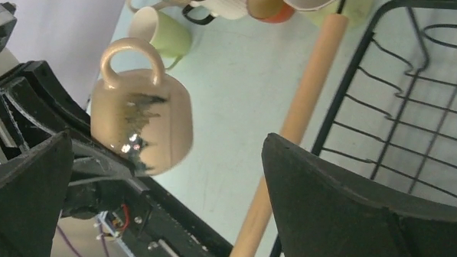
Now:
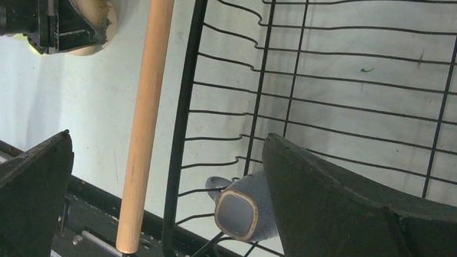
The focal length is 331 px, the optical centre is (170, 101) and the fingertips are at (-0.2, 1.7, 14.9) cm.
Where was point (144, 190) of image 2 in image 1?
[257, 241]
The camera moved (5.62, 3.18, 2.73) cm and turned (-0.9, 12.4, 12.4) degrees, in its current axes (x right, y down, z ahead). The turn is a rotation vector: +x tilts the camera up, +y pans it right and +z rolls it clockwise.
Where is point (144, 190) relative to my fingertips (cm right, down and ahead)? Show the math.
In image 1: (257, 241)
Lens distortion: small
With the camera's turn undone = (257, 241) rotated by (0.9, -12.4, -12.4) degrees = (210, 216)
Parallax in x = 210 - 144 = 66 px
Pixels from centre = 210 - 170 = 40 px
Depth = (focal length × move right - pixels from centre × move ahead) / parallax = (331 × 5.62 - 40 × 2.73) / 66 = (1860.22 - 109.2) / 66 = 1751.02 / 66 = 26.5 cm
Right of the camera = (x - centre x) × depth / focal length = (144 - 170) × 26.5 / 331 = -2.1 cm
Down from the camera = (y - centre y) × depth / focal length = (190 - 101) × 26.5 / 331 = 7.1 cm
From the fingertips = (right, down, depth) - fingertips = (-2.1, 7.1, 26.5) - (-0.2, 1.7, 14.9) = (-1.9, 5.4, 11.6) cm
Between the fingers? no
